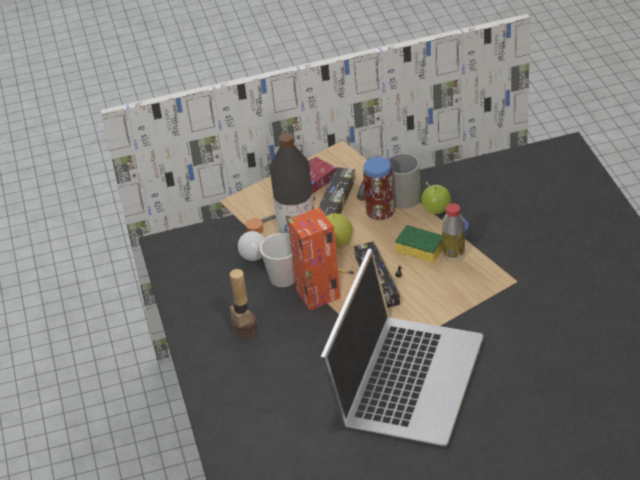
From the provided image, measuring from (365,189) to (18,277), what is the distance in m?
1.577

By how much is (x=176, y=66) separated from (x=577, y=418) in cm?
281.2

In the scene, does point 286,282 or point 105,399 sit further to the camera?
point 105,399

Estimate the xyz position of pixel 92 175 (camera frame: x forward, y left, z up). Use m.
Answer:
(4.736, 0.768, 0.218)

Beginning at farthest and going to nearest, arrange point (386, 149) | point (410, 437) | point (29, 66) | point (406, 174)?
point (29, 66) > point (386, 149) > point (406, 174) > point (410, 437)

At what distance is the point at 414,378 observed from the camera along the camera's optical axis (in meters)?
2.867

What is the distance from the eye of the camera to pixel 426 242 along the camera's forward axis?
3.143 metres

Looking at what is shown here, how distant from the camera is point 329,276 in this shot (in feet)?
9.916

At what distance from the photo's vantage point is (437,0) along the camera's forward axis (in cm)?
538.7

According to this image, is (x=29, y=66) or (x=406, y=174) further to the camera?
(x=29, y=66)

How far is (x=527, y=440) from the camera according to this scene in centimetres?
274.0

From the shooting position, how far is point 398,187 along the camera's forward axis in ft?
10.657

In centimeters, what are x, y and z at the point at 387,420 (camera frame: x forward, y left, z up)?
(278.8, -13.4, -35.9)

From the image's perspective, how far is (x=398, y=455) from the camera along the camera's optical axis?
2737 mm

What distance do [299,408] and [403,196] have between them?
2.138 feet

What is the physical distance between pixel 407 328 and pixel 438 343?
3.13 inches

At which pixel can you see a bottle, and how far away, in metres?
(290, 182), 3.045 metres

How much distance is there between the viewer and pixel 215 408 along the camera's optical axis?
2867 mm

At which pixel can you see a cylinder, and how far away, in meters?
[238,287], 2.927 meters
